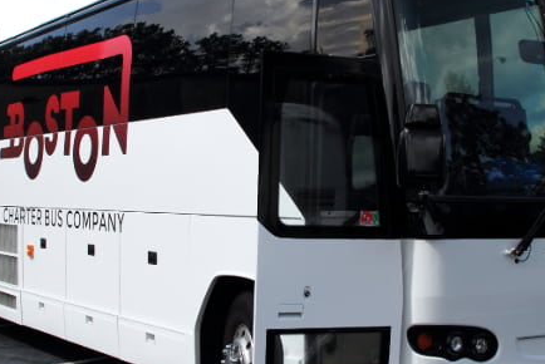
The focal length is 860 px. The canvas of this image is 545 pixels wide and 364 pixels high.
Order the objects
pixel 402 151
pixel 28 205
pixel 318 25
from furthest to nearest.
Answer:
pixel 28 205, pixel 318 25, pixel 402 151

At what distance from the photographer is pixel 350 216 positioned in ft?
15.2

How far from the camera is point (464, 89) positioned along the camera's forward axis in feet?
15.6

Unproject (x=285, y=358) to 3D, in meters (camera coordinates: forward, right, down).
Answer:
(4.50, 0.07, 0.93)

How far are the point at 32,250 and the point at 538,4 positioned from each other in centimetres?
590

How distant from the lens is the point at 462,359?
4595 mm

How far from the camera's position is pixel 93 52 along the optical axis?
8067mm

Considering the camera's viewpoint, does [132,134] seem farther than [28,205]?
No

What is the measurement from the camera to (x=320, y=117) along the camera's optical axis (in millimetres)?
4634

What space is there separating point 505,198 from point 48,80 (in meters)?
5.65

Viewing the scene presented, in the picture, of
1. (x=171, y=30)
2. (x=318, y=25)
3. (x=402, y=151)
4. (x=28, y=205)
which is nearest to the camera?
(x=402, y=151)

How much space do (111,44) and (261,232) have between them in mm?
3851

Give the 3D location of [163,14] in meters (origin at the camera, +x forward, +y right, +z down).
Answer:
(7.06, -0.89, -1.37)

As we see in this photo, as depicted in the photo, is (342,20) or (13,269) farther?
(13,269)

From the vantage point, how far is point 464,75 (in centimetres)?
479

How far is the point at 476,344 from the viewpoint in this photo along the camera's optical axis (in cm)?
464

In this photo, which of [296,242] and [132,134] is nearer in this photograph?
[296,242]

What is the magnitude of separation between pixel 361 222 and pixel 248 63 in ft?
5.70

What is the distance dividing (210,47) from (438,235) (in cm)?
257

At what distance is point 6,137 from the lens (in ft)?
32.0

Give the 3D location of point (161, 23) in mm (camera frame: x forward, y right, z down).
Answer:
(7068, -911, -1303)

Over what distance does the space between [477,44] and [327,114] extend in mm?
1002

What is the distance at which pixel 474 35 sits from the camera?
4896 mm
